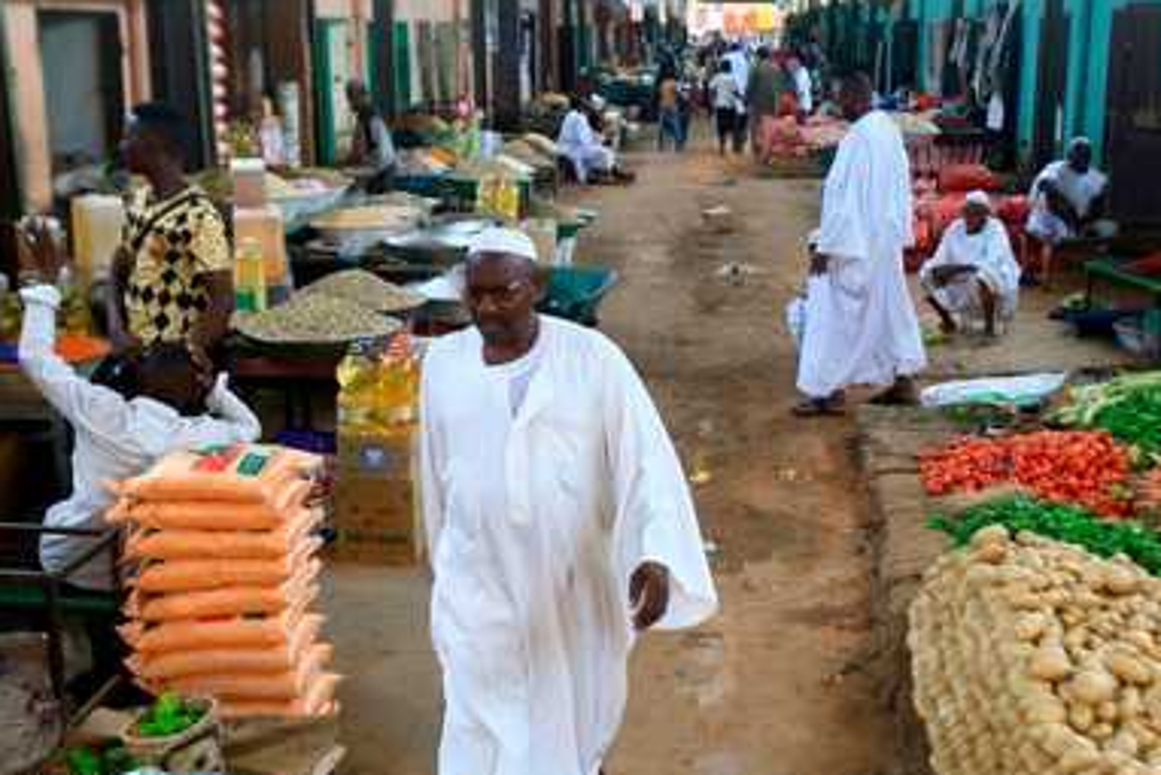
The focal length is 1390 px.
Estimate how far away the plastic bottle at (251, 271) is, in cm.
726.8
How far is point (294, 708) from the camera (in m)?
4.143
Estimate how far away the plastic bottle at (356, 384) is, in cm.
590.2
